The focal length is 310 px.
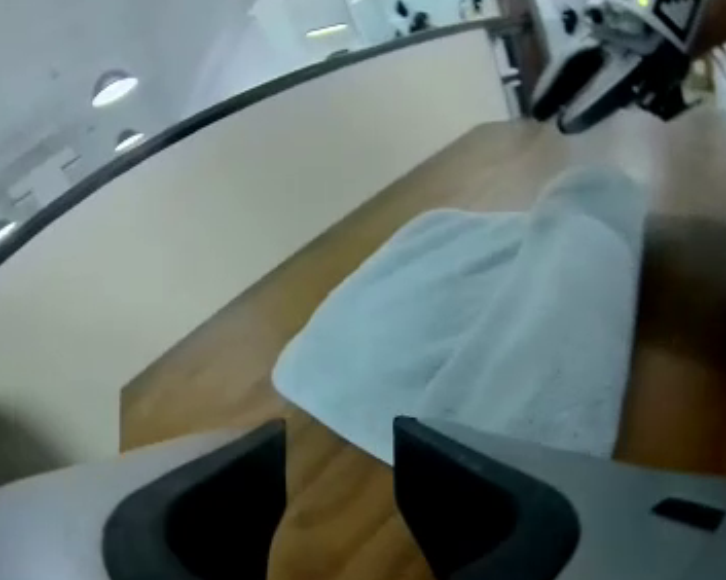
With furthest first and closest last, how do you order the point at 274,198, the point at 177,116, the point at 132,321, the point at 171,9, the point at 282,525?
the point at 177,116 > the point at 171,9 > the point at 274,198 > the point at 132,321 > the point at 282,525

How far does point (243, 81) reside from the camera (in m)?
2.972

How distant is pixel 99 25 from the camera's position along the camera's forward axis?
1899mm

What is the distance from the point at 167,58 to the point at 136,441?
15.166 feet

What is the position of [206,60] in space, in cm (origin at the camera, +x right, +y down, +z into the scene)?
(-181.8, -274.2, 286.0)

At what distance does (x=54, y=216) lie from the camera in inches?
11.62

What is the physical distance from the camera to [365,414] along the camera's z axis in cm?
23.3

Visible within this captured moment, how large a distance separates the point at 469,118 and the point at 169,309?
0.830m

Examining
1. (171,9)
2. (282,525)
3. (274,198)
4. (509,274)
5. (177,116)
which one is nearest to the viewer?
(282,525)

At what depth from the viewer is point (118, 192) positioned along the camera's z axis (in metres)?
0.340

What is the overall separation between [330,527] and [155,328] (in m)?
0.396

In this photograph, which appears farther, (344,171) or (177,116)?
(177,116)

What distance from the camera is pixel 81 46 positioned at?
1.942 m

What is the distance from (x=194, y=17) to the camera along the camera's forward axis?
2.348 meters

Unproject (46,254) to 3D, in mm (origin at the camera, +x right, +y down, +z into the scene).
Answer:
(-425, -44, 294)

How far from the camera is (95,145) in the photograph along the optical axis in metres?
3.358

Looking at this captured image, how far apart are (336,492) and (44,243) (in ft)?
1.525

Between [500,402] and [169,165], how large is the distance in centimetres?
48.3

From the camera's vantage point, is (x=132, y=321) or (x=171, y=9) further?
(x=171, y=9)

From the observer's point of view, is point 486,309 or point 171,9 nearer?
point 486,309

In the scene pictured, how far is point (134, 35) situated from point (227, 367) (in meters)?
4.468

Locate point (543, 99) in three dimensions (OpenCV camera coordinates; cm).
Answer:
(19.1, -19.3, 26.7)

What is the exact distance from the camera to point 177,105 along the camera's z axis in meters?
3.588
